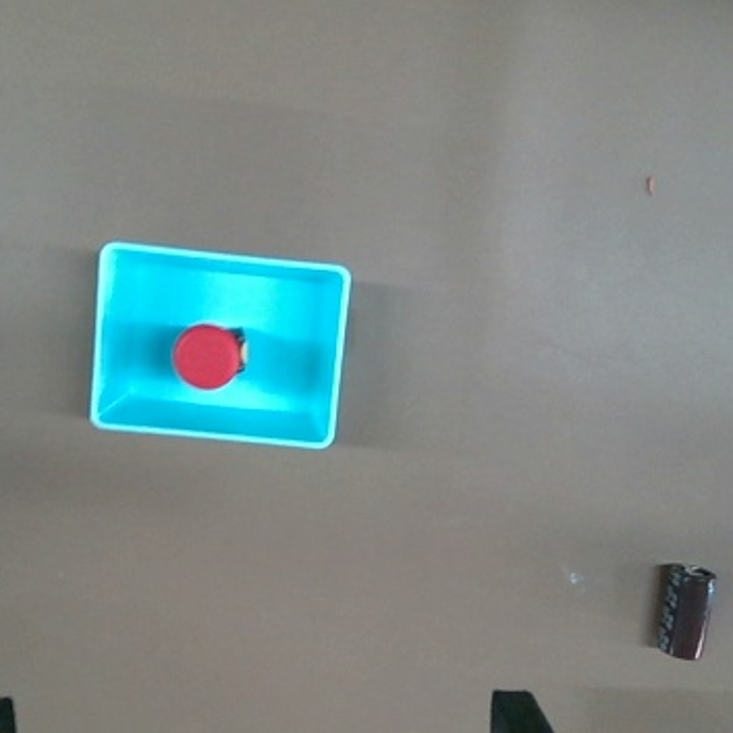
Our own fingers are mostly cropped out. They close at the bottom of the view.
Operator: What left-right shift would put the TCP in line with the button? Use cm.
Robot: 5.1 to the left
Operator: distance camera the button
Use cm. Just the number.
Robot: 46.3
